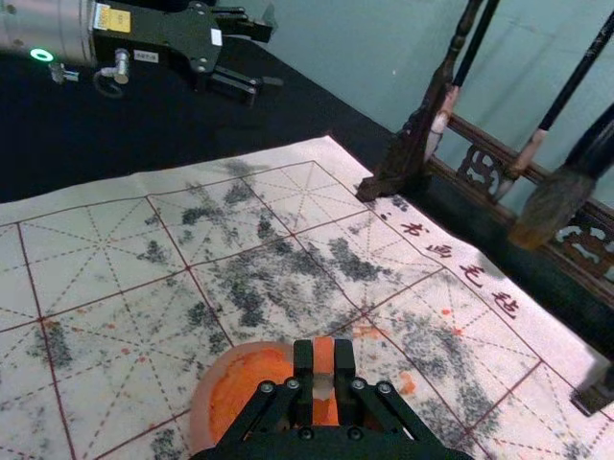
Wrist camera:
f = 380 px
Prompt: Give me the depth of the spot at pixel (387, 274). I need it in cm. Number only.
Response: 32.7

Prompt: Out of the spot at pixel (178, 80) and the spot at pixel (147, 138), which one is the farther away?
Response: spot at pixel (178, 80)

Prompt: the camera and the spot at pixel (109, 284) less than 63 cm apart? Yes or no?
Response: yes

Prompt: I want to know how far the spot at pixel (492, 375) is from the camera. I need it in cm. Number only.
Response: 26.6

